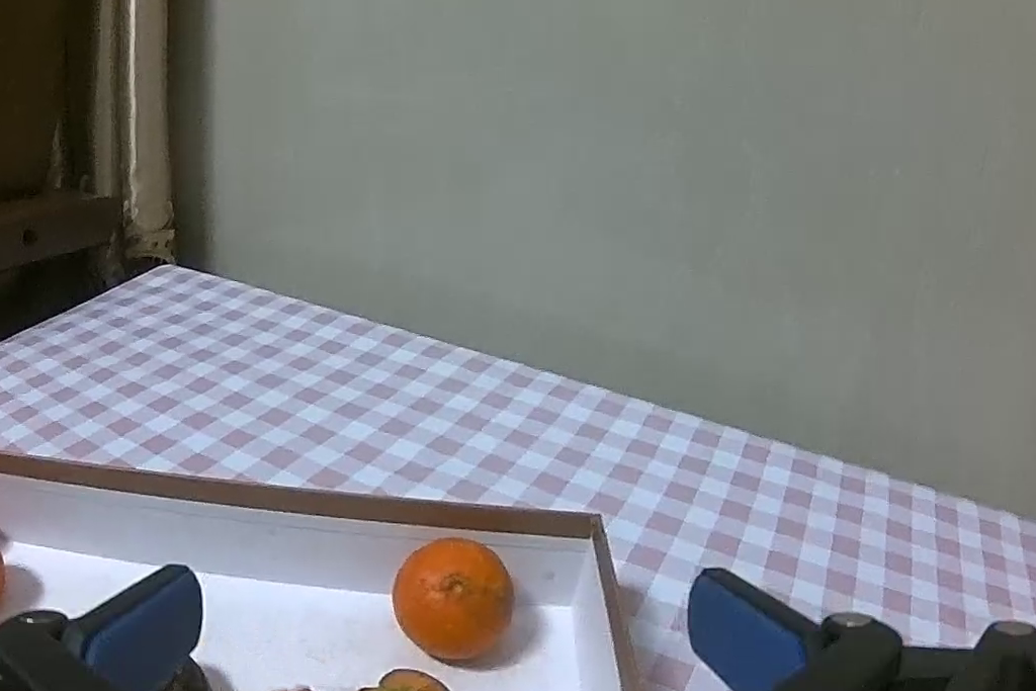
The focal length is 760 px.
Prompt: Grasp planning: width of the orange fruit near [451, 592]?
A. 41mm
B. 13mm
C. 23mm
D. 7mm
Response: A

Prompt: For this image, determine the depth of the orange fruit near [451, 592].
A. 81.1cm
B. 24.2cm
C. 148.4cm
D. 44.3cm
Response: B

